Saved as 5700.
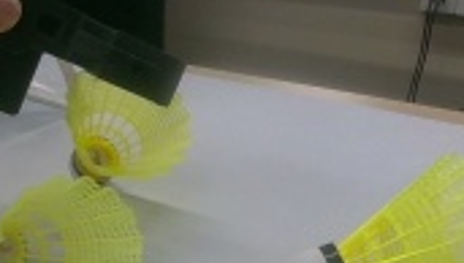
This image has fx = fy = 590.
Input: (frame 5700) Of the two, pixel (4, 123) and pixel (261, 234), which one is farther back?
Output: pixel (4, 123)
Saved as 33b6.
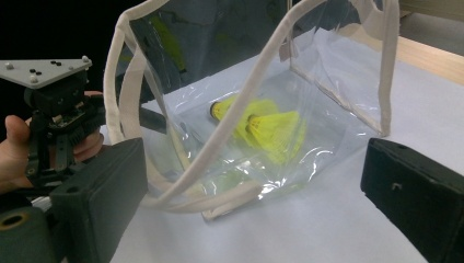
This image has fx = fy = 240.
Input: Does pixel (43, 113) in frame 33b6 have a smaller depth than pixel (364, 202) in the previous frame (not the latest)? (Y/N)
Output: Y.
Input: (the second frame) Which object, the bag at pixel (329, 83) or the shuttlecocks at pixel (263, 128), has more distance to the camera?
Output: bag
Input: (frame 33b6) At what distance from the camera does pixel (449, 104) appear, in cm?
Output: 30.7
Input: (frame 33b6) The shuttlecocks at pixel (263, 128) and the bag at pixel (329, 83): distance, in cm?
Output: 16.6
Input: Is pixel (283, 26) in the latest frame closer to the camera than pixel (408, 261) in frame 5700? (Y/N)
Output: Y.
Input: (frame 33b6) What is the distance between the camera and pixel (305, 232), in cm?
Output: 23.5
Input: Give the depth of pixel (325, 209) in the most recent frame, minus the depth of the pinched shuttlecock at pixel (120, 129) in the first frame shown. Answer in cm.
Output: -6.8
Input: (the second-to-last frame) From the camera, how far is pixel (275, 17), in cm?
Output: 180.7
